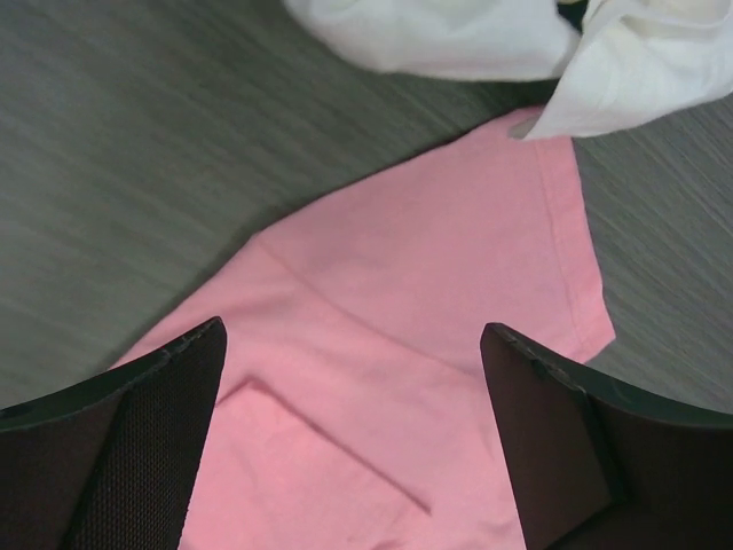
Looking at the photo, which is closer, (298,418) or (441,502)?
(298,418)

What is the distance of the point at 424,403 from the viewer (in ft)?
0.928

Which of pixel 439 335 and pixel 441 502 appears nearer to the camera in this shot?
pixel 439 335

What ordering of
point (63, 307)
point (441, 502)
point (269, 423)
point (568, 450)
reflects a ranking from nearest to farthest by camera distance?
point (568, 450)
point (63, 307)
point (269, 423)
point (441, 502)

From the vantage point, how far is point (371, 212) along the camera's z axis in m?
0.242

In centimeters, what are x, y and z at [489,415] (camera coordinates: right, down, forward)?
(8.1, 9.2, 29.9)

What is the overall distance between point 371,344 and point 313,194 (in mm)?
92

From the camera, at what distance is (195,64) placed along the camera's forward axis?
0.202 metres

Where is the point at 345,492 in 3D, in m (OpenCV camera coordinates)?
(-0.014, 0.137, 0.285)

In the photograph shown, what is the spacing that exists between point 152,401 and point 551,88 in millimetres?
254

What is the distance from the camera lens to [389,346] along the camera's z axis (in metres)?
0.266

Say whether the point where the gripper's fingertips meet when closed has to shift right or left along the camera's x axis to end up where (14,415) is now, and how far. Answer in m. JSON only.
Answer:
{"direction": "left", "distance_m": 0.055}

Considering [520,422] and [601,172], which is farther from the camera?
[601,172]

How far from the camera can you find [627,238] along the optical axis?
0.293 metres

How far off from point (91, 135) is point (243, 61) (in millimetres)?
76

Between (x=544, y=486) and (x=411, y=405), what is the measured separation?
0.183 m

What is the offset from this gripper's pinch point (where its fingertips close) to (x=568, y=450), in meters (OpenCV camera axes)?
(0.044, 0.017, -0.060)

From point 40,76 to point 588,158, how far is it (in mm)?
284

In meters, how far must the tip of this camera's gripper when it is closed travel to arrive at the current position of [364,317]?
0.107

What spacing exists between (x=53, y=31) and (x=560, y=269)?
289 mm

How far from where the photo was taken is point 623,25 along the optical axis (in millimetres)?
154

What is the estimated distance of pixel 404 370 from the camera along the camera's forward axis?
0.273 meters

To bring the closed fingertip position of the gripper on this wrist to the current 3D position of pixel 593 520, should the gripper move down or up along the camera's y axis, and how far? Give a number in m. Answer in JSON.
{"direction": "down", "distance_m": 0.026}

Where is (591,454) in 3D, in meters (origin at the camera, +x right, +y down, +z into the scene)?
(0.041, 0.032, 0.081)

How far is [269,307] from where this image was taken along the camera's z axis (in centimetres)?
24.0

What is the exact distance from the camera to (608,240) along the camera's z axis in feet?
0.950

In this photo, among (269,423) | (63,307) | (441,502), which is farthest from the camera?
(441,502)
